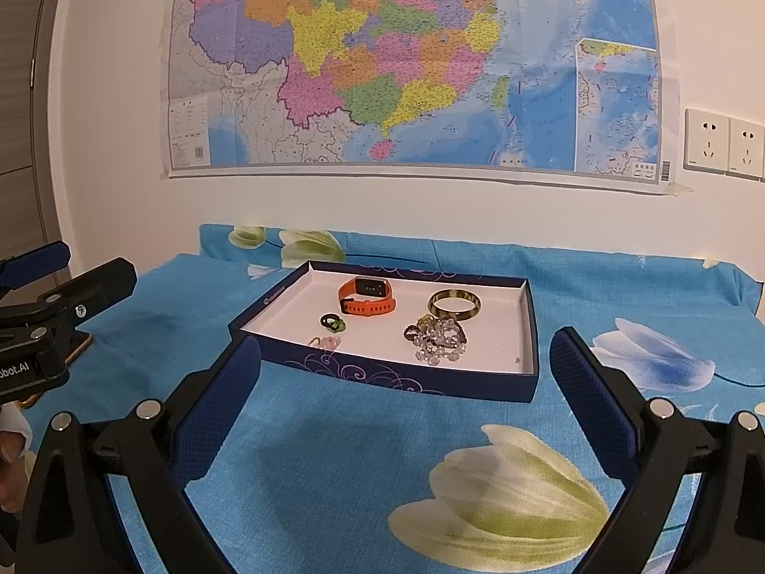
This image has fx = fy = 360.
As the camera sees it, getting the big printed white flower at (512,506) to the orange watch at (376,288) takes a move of 10.1 centimetres to the left, 10.3 centimetres up and 27.4 centimetres forward.
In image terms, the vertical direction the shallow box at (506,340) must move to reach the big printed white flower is down.
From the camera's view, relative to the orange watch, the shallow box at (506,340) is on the right.
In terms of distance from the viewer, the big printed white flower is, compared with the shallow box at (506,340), closer.
